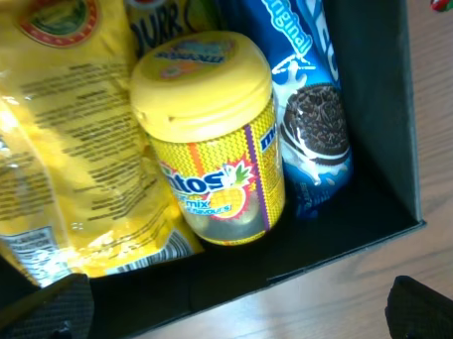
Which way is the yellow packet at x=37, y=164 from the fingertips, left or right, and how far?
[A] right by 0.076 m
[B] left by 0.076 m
B
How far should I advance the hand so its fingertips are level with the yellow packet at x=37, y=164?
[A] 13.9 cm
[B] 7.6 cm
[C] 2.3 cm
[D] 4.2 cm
D
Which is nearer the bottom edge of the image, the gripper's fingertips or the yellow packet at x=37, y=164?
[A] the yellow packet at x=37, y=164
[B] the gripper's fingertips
B
